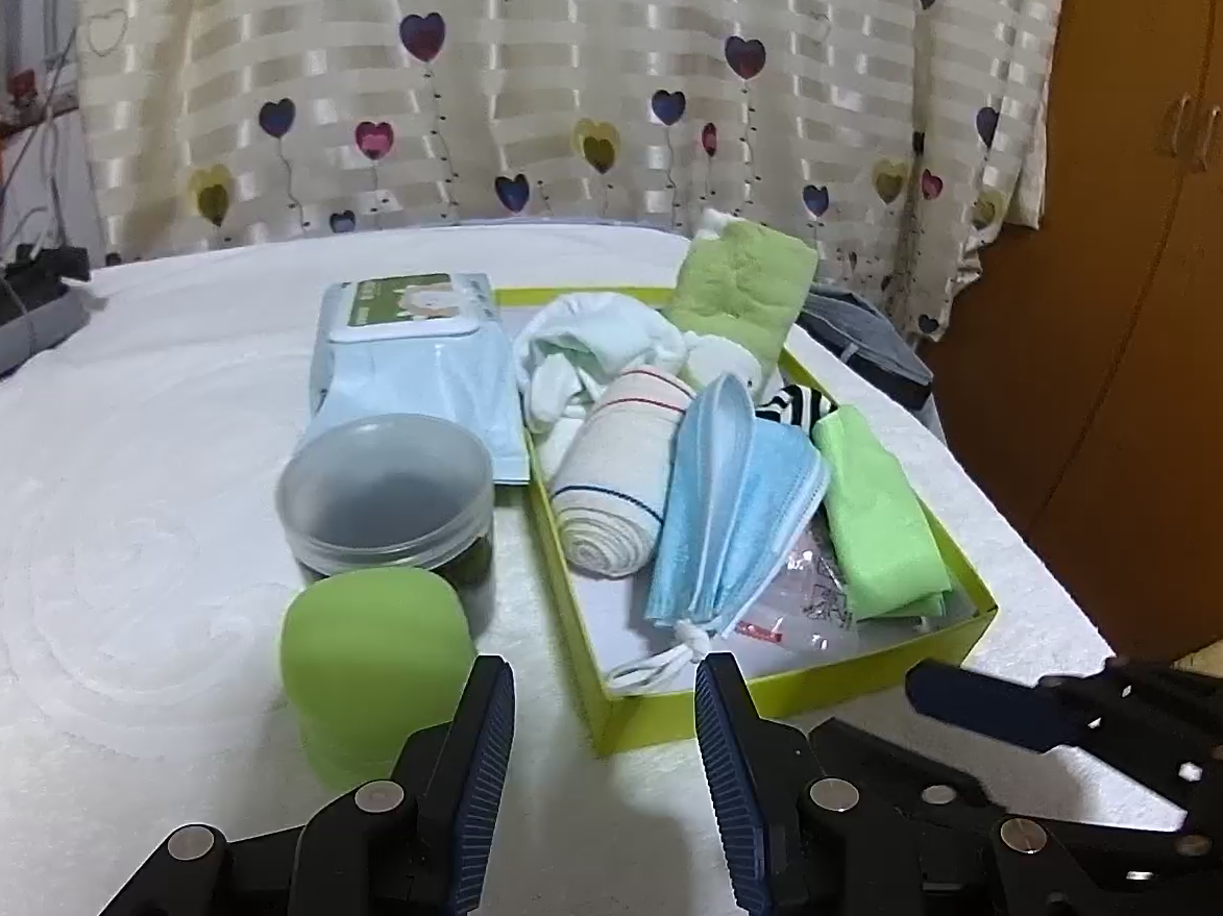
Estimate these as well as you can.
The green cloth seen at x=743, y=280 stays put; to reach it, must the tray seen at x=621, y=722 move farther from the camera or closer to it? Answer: Farther
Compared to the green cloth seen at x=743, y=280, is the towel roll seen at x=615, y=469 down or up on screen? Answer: Down
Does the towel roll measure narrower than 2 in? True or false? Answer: True
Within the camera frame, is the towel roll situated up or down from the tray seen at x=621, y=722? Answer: Up
